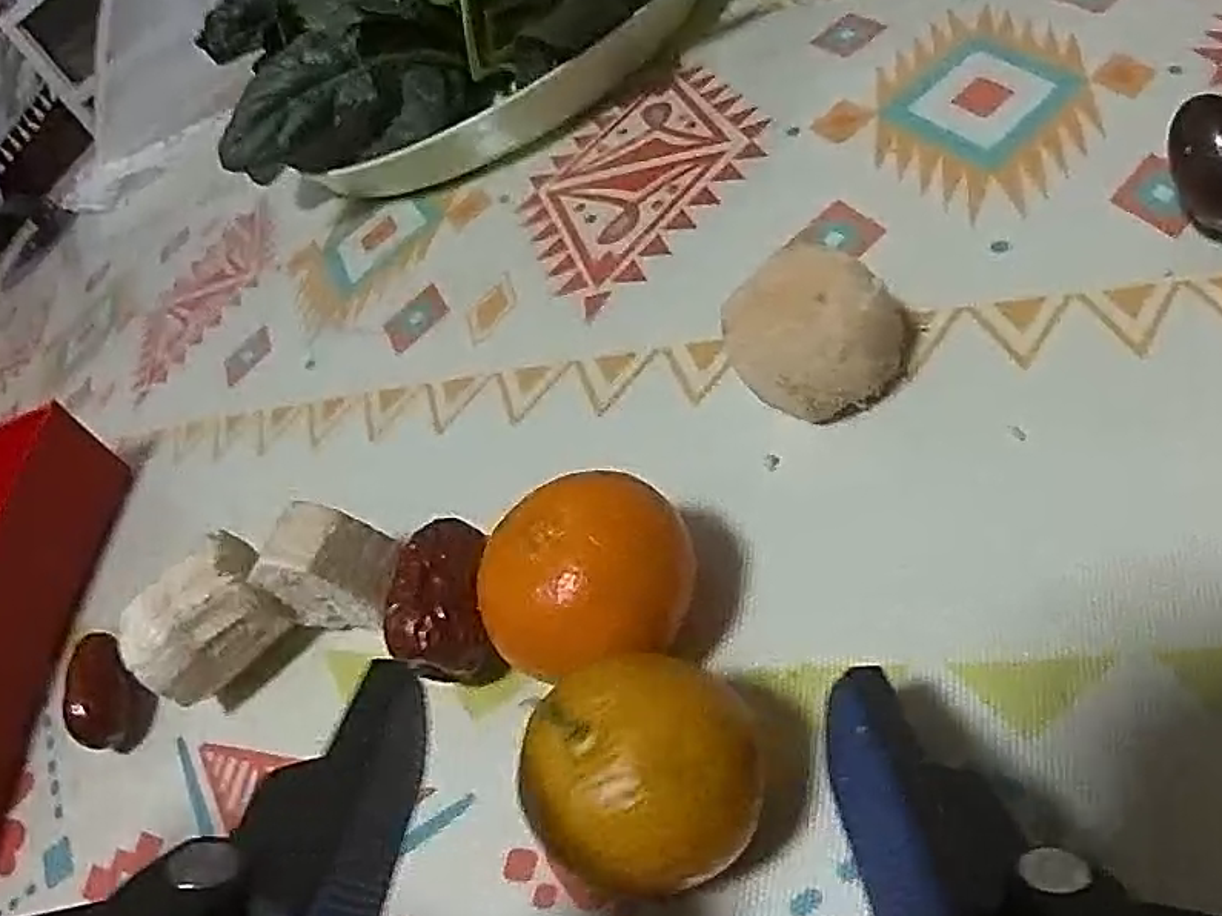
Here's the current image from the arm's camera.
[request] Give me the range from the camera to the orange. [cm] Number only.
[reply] 11.1
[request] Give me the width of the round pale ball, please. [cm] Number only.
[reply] 3.2
